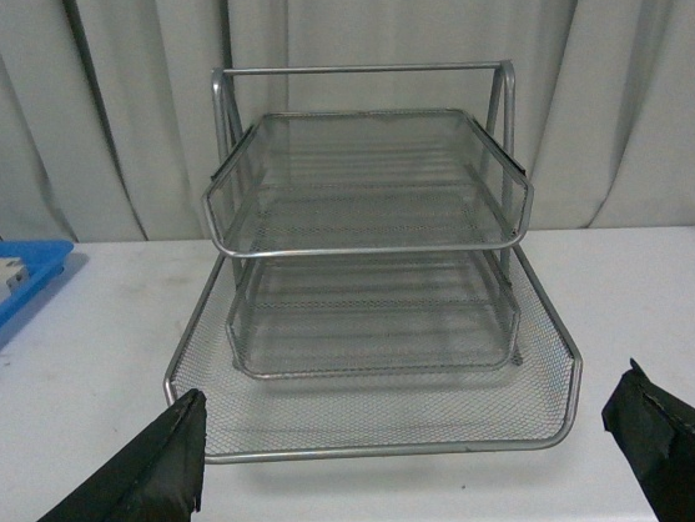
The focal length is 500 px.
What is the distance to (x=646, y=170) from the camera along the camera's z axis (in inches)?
26.41

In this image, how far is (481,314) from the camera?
21.19 inches

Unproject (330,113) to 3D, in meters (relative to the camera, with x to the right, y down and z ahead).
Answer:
(-0.022, -0.188, 0.641)

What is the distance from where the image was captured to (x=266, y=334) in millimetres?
519

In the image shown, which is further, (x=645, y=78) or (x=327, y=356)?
(x=645, y=78)

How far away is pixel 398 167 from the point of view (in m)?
0.674

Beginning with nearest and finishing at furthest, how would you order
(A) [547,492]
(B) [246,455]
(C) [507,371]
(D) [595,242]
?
(B) [246,455] < (A) [547,492] < (C) [507,371] < (D) [595,242]

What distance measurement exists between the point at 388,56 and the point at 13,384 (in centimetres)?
54.4

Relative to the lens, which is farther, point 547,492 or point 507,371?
point 507,371

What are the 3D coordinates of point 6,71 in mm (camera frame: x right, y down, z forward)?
(-409, -227, 602)

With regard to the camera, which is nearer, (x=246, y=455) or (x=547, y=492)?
(x=246, y=455)

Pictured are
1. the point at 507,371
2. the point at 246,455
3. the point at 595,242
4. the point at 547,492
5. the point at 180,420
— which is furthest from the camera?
the point at 595,242

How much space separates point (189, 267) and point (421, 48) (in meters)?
0.406

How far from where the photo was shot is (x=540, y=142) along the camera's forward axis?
66.1 cm

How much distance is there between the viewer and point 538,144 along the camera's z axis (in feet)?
2.193

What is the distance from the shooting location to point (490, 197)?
0.494 m

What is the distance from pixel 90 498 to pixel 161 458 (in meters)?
0.012

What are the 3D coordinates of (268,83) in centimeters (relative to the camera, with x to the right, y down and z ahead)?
(-9.7, -22.0, 62.4)

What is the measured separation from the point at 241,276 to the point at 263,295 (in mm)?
99

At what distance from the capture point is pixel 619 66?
602 millimetres

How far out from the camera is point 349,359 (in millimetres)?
482

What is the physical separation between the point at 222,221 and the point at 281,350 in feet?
0.498

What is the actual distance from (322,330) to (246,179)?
176 millimetres
